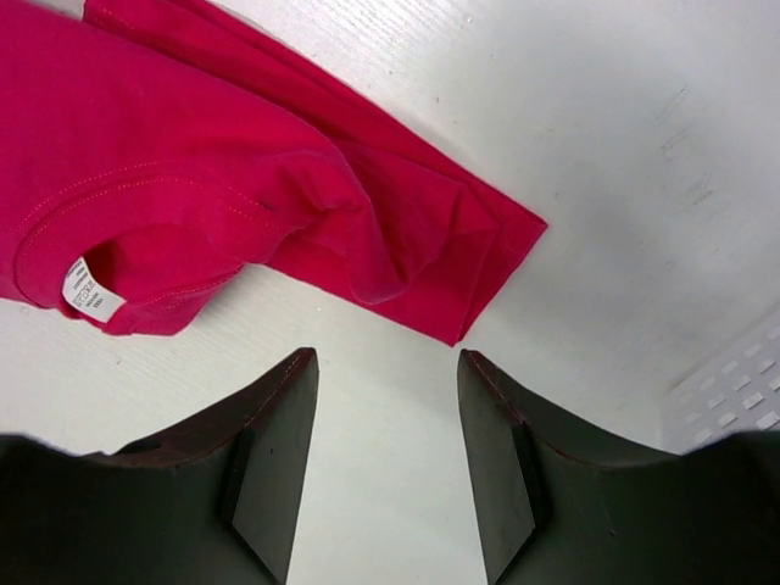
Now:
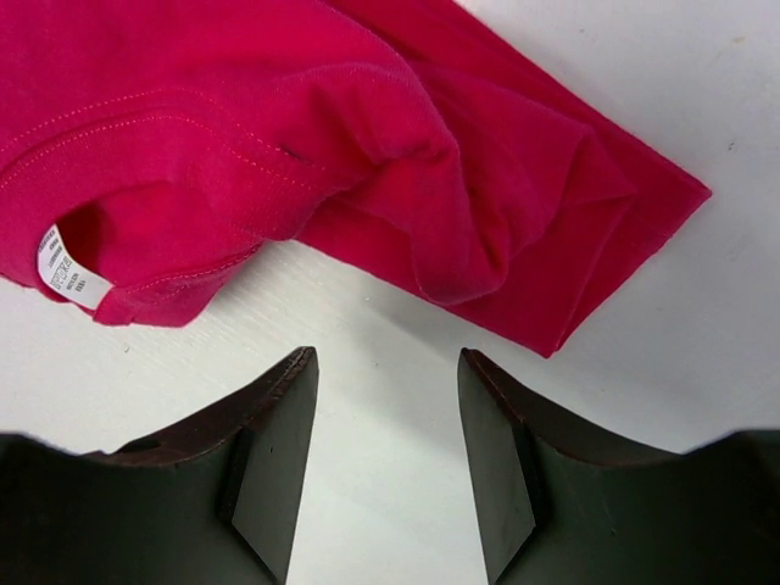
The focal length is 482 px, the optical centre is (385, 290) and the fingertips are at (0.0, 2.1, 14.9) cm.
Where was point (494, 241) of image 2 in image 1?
[403, 262]
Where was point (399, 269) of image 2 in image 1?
[340, 284]
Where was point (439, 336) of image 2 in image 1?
[373, 335]
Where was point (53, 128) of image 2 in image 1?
[84, 186]
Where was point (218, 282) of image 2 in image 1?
[208, 296]
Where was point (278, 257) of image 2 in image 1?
[250, 280]
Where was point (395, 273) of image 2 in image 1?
[337, 286]
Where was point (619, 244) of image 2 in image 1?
[492, 262]
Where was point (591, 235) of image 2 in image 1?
[472, 256]
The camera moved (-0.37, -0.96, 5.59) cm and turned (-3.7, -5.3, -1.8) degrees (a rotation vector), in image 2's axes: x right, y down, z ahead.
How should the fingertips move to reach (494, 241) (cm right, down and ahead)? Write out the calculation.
Match in image 1: (403, 262)
Lens distortion: small
Corrected for the turn = (403, 262) rotated by (3.7, 5.3, 1.8) degrees = (450, 232)
Shift in x = 450 − 494 = -44 px
Pixels from centre = 450 − 385 = 65 px
Depth = (focal length × move right − pixels from centre × move ahead) ÷ shift = (482 × (-0.37) − 65 × 5.59) ÷ (-44) = (-178.34 − 363.35) ÷ (-44) = -541.69 ÷ (-44) = 12.3 cm
Right of the camera = (x − centre x) × depth ÷ focal length = (494 − 385) × 12.3 ÷ 482 = 2.8 cm
Down from the camera = (y − centre y) × depth ÷ focal length = (241 − 290) × 12.3 ÷ 482 = -1.3 cm
From the fingertips = (right, down, depth) − fingertips = (2.8, -1.3, 12.3) − (0.0, 2.1, 14.9) = (2.8, -3.4, -2.6) cm
Would closing now pinch that exact spot? no
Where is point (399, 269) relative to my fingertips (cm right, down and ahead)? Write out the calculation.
Match in image 1: (340, 284)
Lens distortion: small
Corrected for the turn = (340, 284) rotated by (3.7, 5.3, 1.8) degrees = (385, 252)
Shift in y = 252 − 269 = -17 px
Pixels from centre = 252 − 290 = -38 px
Depth = (focal length × move down − pixels from centre × move ahead) ÷ shift = (482 × (-0.96) − (-38) × 5.59) ÷ (-17) = (-462.72 − (-212.42)) ÷ (-17) = -250.3 ÷ (-17) = 14.7 cm
Right of the camera = (x − centre x) × depth ÷ focal length = (399 − 385) × 14.7 ÷ 482 = 0.4 cm
Down from the camera = (y − centre y) × depth ÷ focal length = (269 − 290) × 14.7 ÷ 482 = -0.6 cm
From the fingertips = (right, down, depth) − fingertips = (0.4, -0.6, 14.7) − (0.0, 2.1, 14.9) = (0.4, -2.7, -0.2) cm
Would closing now pinch that exact spot? no
